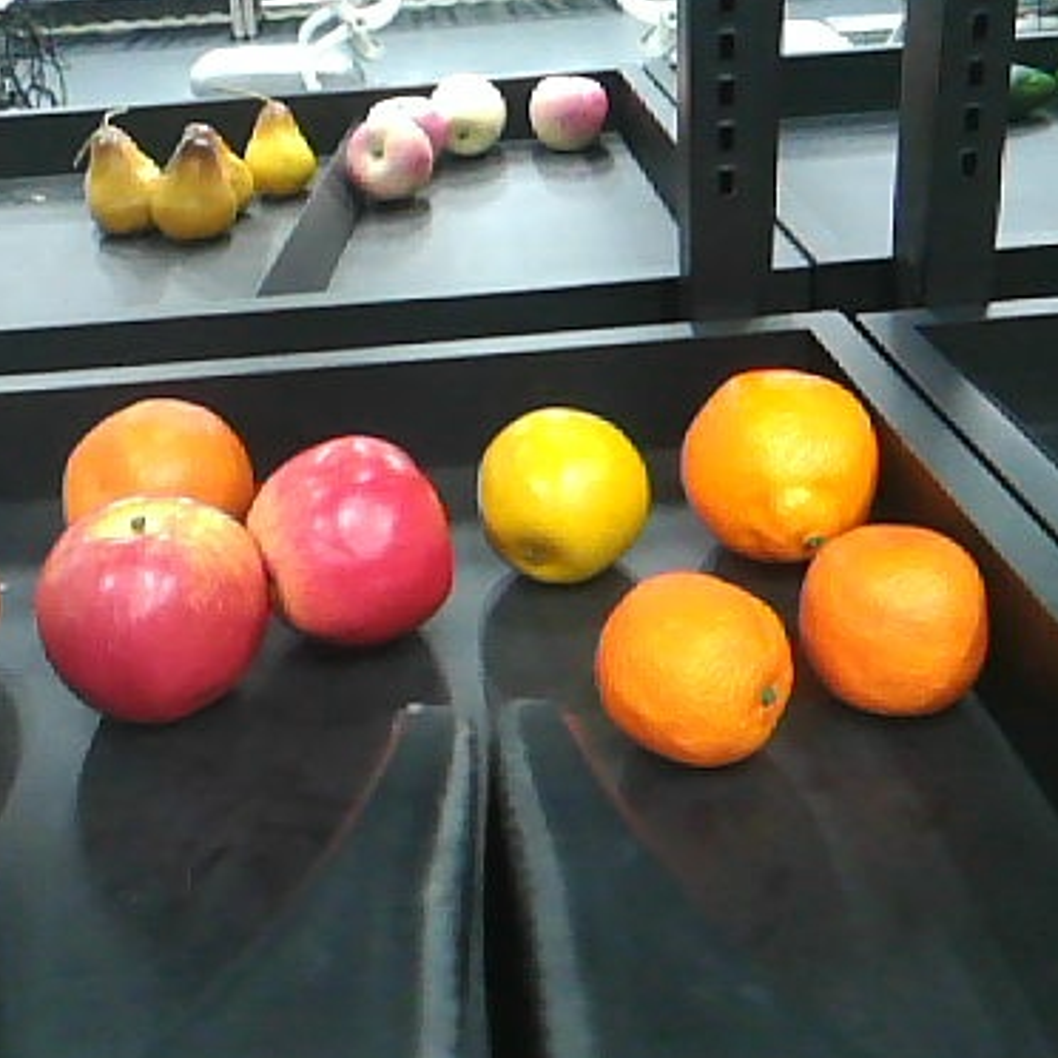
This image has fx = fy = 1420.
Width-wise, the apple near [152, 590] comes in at 9.4cm.
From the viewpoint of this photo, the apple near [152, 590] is 57.2cm away.
